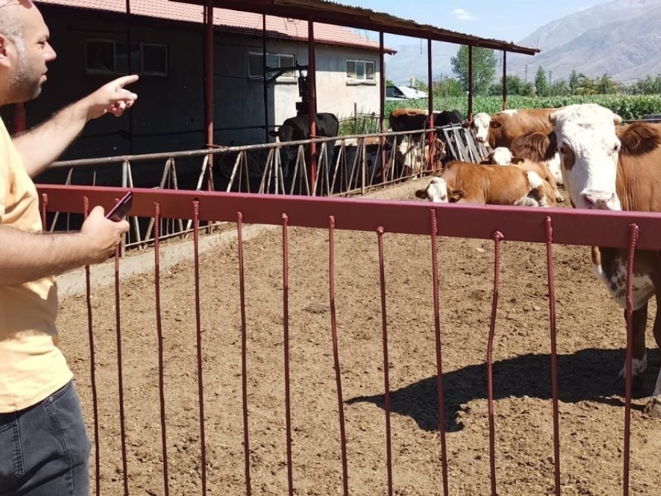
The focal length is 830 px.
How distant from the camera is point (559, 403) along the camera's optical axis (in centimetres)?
495

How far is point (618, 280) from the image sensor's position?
16.5 feet

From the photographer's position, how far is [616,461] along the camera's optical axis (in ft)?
13.4

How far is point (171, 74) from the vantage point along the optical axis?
18.0 metres

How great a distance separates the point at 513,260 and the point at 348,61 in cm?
2136

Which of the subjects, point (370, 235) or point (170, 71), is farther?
point (170, 71)

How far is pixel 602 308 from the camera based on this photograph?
6.71 metres

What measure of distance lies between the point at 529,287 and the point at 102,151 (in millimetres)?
10574

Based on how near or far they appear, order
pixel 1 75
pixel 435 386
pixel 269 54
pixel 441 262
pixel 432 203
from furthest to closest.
pixel 269 54, pixel 441 262, pixel 435 386, pixel 432 203, pixel 1 75

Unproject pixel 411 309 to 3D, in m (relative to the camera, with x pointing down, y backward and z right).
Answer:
(0.50, -6.79, 0.66)

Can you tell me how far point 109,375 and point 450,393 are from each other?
2.19 m

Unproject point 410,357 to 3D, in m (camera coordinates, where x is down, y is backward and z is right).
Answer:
(0.74, -5.68, 0.54)

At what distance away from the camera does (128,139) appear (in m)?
14.6

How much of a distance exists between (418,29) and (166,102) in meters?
5.65

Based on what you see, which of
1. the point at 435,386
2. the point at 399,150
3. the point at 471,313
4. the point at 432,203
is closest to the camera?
the point at 432,203

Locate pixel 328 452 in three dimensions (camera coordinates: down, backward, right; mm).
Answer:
(1021, -4151, -12)

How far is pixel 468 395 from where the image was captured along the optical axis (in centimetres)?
500

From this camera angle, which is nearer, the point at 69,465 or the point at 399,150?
the point at 69,465

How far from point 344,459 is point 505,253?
6.78m

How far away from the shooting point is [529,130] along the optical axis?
57.3 ft

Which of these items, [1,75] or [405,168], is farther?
[405,168]

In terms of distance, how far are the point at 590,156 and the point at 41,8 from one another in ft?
36.4

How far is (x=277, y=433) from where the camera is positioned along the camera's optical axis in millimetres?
4383
